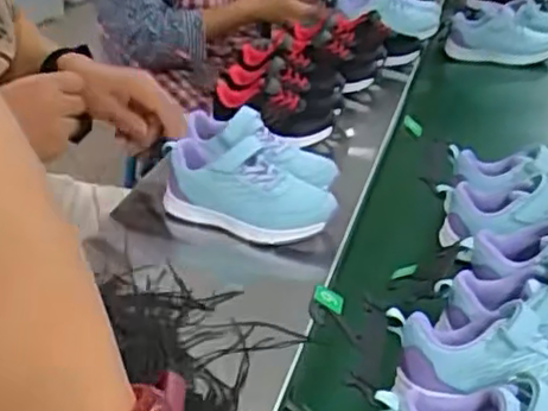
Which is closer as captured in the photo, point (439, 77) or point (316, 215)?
point (316, 215)

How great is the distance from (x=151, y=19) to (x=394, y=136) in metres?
0.478

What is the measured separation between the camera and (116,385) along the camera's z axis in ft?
0.772

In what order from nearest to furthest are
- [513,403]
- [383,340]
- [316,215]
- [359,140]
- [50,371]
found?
1. [50,371]
2. [513,403]
3. [383,340]
4. [316,215]
5. [359,140]

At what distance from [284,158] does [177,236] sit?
134 mm

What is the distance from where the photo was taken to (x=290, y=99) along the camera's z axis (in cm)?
88.4

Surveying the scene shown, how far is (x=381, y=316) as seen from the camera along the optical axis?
0.552 m

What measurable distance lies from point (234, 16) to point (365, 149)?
37.8 centimetres

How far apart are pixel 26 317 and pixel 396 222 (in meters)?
0.614

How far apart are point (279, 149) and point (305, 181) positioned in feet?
0.161

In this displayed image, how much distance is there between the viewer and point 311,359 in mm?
604

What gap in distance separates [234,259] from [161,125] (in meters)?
0.161

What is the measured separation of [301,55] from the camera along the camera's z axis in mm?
990

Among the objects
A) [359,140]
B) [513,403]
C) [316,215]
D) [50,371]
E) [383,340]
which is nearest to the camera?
[50,371]

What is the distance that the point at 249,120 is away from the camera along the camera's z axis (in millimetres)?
773

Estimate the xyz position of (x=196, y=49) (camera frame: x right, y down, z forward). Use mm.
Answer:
(-123, -247, 1235)

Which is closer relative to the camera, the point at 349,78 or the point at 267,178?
the point at 267,178

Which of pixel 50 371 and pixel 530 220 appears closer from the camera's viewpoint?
pixel 50 371

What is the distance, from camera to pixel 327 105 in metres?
0.927

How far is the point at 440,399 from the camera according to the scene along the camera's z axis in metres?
0.516

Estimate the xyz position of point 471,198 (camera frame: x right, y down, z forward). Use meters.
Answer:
(0.192, -0.006, 0.749)

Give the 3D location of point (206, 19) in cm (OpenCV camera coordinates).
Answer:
(-10.8, -29.9, 125.8)

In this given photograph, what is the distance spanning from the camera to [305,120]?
0.888 meters
